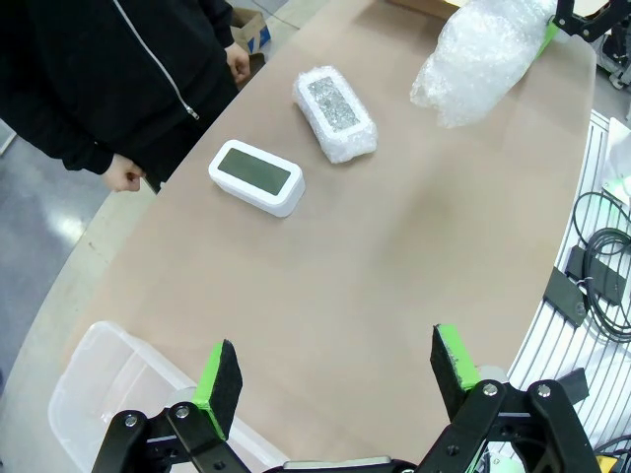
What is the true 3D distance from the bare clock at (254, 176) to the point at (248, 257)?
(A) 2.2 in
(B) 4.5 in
B

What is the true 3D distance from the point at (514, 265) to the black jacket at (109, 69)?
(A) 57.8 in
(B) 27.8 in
B

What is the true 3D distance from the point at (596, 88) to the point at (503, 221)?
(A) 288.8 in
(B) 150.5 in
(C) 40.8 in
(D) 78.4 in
D

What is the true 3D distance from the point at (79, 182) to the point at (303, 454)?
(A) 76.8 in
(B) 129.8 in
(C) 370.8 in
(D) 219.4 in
A

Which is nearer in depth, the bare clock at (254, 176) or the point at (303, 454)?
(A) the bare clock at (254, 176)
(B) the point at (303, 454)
B

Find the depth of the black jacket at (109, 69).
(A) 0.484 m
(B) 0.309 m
A

